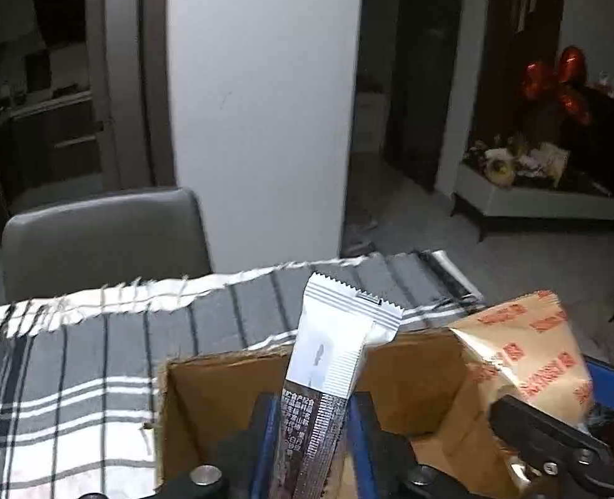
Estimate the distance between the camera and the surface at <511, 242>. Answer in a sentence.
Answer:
The distance between the lens and the surface at <511, 242> is 2.3 metres.
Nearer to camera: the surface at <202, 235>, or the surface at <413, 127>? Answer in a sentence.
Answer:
Of the surface at <202, 235> and the surface at <413, 127>, the one in front from the camera's view is the surface at <202, 235>.
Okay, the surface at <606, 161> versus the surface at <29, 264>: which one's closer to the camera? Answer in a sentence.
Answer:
Of the surface at <606, 161> and the surface at <29, 264>, the shallower in depth is the surface at <29, 264>.
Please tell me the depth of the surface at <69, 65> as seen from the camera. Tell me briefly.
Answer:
The surface at <69, 65> is at a depth of 2.7 metres.
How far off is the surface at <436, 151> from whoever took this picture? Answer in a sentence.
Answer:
The picture puts the surface at <436, 151> at a depth of 2.7 metres.
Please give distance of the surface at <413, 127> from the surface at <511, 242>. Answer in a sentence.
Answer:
Measured point to point, the surface at <413, 127> and the surface at <511, 242> are 1.2 metres apart.
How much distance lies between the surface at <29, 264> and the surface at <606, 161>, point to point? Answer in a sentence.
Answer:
The distance from the surface at <29, 264> to the surface at <606, 161> is 3.4 metres.
